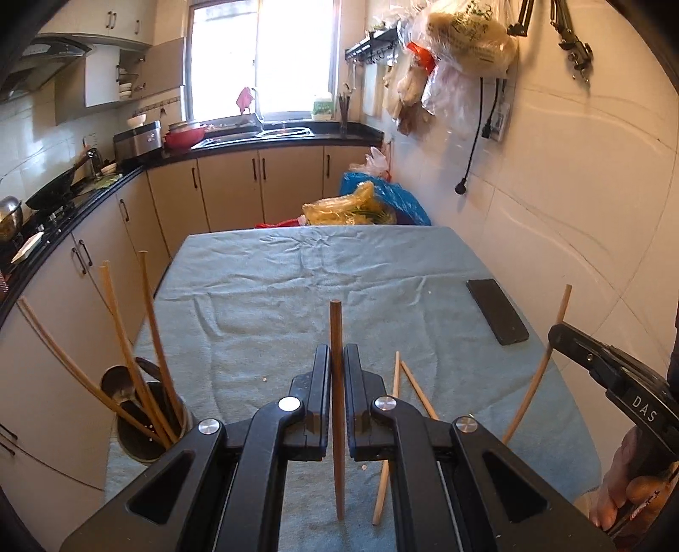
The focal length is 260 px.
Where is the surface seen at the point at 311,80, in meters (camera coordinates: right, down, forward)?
(-0.190, -1.516, 1.499)

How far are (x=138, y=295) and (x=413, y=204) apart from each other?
57.07 inches

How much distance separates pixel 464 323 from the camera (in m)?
0.404

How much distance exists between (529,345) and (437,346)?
19.5 centimetres

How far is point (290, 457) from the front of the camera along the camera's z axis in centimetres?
6.5

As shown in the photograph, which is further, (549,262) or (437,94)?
(437,94)

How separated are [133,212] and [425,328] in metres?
1.477

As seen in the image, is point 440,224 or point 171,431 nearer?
point 171,431

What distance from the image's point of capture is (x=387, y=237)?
60.1 cm

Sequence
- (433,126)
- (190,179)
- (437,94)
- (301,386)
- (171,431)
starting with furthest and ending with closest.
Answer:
1. (190,179)
2. (433,126)
3. (437,94)
4. (171,431)
5. (301,386)

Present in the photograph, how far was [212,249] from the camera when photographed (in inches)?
20.63

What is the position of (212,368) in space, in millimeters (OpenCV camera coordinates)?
(-170, 114, 312)

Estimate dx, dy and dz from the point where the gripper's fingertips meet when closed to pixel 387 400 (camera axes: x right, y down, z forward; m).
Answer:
(0.017, 0.003, -0.052)

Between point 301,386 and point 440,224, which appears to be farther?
point 440,224

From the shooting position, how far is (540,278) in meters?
0.467

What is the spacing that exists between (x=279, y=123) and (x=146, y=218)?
109.5cm

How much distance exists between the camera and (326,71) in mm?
1465

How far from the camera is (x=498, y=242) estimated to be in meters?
0.604

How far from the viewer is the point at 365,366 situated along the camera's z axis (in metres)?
0.336

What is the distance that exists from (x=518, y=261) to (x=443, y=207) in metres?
0.395

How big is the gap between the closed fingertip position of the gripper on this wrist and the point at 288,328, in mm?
260

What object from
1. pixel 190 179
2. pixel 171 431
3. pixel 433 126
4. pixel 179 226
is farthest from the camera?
pixel 179 226

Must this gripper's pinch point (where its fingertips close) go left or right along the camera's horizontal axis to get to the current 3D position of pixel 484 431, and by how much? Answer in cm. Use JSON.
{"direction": "right", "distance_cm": 4.3}

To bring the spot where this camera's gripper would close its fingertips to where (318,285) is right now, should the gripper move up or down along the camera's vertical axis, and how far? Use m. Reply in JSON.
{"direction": "up", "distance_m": 0.033}

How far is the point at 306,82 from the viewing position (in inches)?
59.18

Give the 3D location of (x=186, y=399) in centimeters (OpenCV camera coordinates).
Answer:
(-19.3, 14.8, 27.0)

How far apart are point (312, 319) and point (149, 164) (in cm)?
149.5
